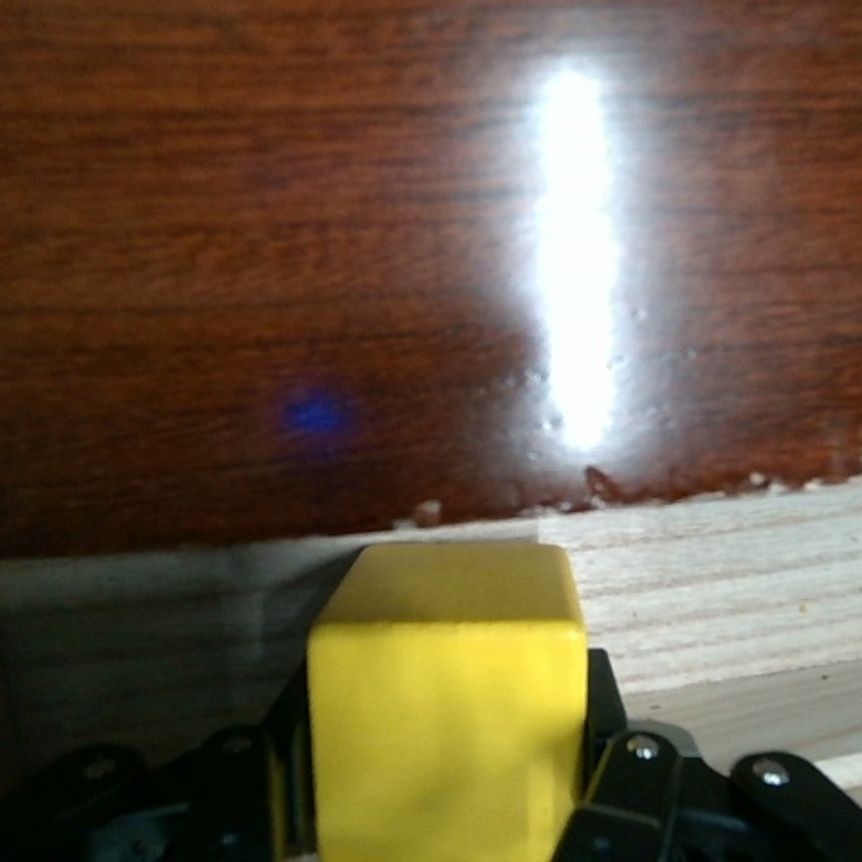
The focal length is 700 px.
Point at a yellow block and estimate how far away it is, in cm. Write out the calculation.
Location: (446, 646)
Edge pixels: (311, 702), (585, 702)
Apparent span = 585 − 311 = 274 px
Physical span ≈ 4.7 cm
Depth = focal length × physical span / apparent span = 700 × 4.7 / 274 = 12.0 cm
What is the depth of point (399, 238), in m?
0.081
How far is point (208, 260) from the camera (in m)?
0.077
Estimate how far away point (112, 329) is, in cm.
7.6
